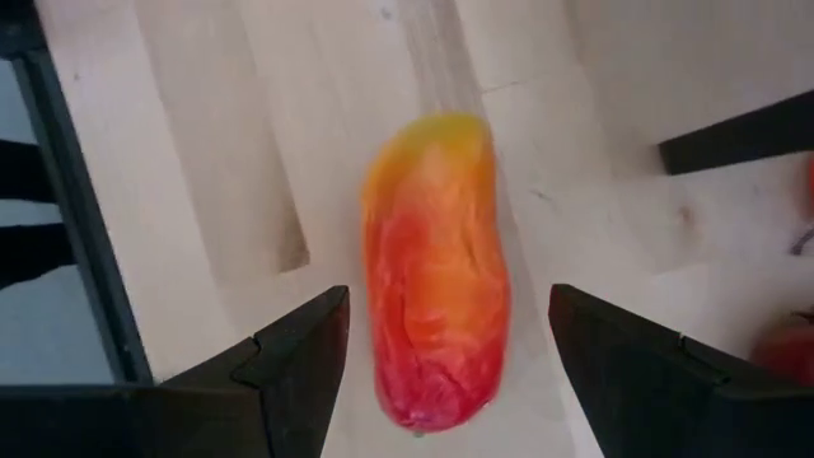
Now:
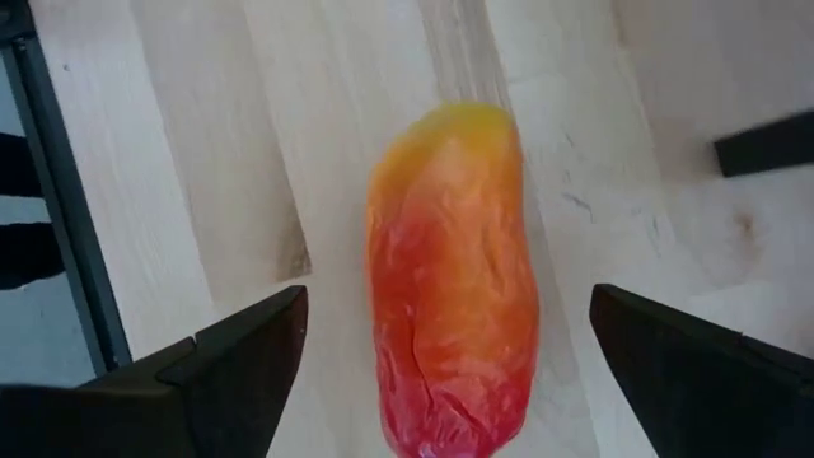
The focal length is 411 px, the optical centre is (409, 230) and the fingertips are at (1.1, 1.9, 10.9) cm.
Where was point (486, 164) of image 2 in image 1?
[463, 166]
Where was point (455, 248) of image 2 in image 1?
[438, 239]
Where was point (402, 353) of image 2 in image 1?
[395, 327]
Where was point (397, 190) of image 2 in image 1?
[388, 189]
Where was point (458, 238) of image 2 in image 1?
[440, 230]
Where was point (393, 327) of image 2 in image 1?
[386, 306]
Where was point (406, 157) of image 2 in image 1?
[396, 160]
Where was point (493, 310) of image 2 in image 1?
[471, 290]
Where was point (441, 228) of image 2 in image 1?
[426, 222]
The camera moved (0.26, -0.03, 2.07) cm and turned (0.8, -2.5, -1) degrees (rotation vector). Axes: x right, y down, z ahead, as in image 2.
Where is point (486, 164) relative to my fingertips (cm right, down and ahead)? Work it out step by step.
Match in image 1: (463, 166)
Lens distortion: small, but the point shifts too little to triangulate reliably
Depth ≈ 11.6 cm
Right of the camera = (x − centre x) × depth / focal length = (486 − 409) × 11.6 / 411 = 2.2 cm
Down from the camera = (y − centre y) × depth / focal length = (164 − 230) × 11.6 / 411 = -1.9 cm
From the fingertips = (right, down, depth) − fingertips = (2.2, -1.9, 11.6) − (1.1, 1.9, 10.9) = (1.1, -3.8, 0.7) cm
Between the fingers? no
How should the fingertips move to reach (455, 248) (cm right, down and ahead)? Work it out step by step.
Match in image 1: (438, 239)
Lens distortion: small
With the camera's turn undone = (438, 239) rotated by (-0.8, 2.5, 1) degrees = (456, 245)
Parallax in y = 245 − 248 = -3 px, too small to triangulate
Depth ≈ 11.3 cm
Right of the camera = (x − centre x) × depth / focal length = (455 − 409) × 11.3 / 411 = 1.3 cm
Down from the camera = (y − centre y) × depth / focal length = (248 − 230) × 11.3 / 411 = 0.5 cm
From the fingertips = (right, down, depth) − fingertips = (1.3, 0.5, 11.3) − (1.1, 1.9, 10.9) = (0.2, -1.4, 0.4) cm
Between the fingers? maybe
